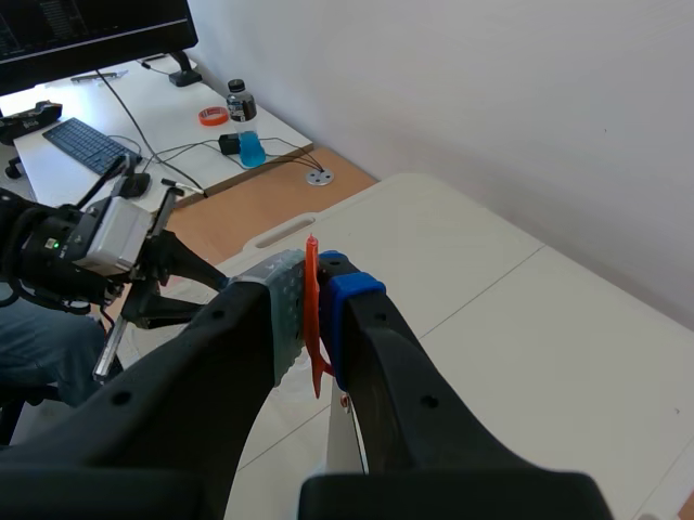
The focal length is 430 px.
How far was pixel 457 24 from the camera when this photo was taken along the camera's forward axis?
70.2cm

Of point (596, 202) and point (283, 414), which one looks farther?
point (596, 202)

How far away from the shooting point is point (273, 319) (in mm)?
107

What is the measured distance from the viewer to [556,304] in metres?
0.531

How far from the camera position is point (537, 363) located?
0.476 meters

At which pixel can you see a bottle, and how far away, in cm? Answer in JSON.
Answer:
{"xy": [244, 125], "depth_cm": 110.3}

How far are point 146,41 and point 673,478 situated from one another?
155.1 cm

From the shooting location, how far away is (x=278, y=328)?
0.109 meters

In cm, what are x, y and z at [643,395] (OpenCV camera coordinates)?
(30.7, 14.6, 44.2)

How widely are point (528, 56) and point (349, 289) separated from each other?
66.7 centimetres

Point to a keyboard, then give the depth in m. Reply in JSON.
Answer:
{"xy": [87, 141], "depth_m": 1.276}

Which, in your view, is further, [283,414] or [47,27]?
[47,27]

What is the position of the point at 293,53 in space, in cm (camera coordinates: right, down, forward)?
(-16.1, -55.0, 113.6)

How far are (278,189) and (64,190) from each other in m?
0.583

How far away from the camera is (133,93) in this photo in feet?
4.986

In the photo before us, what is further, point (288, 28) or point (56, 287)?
point (288, 28)

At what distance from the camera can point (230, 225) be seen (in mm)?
1003

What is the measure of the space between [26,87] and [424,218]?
123.0 centimetres

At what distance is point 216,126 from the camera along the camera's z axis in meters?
1.324
